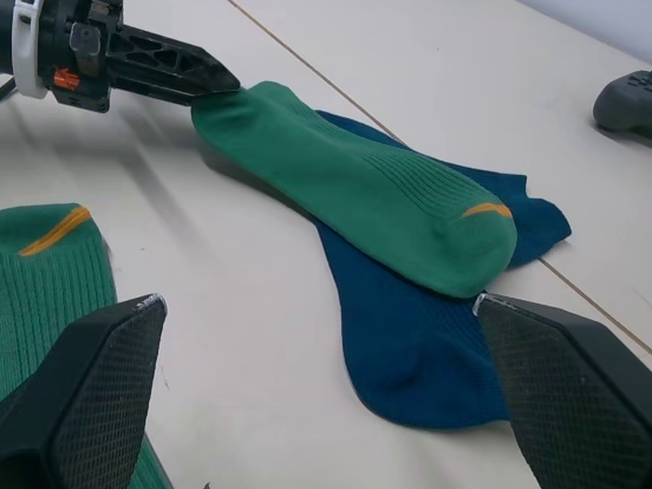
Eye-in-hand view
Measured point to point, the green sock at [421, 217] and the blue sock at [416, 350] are 8.3 centimeters apart.
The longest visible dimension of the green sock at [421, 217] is 20.5 centimeters.
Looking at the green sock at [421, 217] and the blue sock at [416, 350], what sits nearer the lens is the blue sock.
